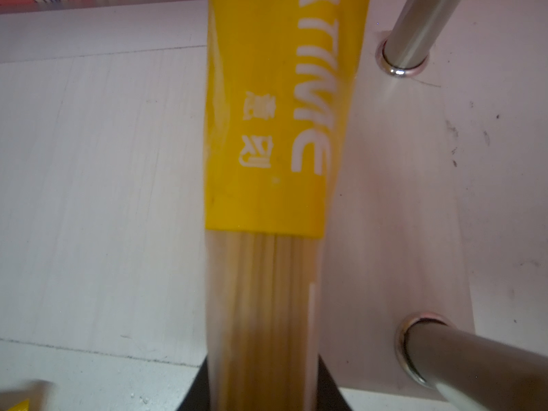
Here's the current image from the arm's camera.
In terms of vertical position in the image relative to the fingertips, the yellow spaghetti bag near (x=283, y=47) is further up.
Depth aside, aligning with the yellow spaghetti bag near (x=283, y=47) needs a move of 0.9 centimeters to the right and 9.5 centimeters up.
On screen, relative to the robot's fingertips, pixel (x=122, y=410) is lower.
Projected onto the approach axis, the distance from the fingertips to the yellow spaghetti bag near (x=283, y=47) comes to 1.6 centimeters.
